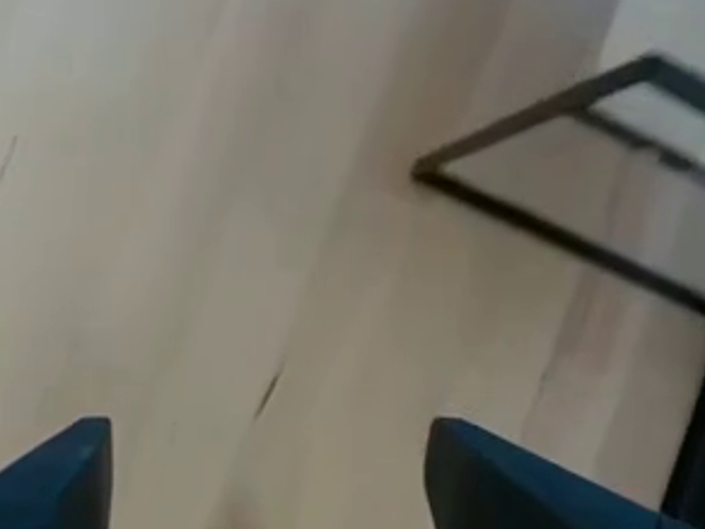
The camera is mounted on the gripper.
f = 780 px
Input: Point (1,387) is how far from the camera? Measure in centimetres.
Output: About 34.9 centimetres from the camera.
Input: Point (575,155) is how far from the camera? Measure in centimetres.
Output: About 47.1 centimetres from the camera.
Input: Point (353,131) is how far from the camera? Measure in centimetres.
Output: About 42.7 centimetres from the camera.
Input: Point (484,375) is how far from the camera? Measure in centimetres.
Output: About 43.8 centimetres from the camera.
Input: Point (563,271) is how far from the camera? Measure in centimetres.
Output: About 46.1 centimetres from the camera.
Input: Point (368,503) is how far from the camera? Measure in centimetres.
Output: About 40.6 centimetres from the camera.
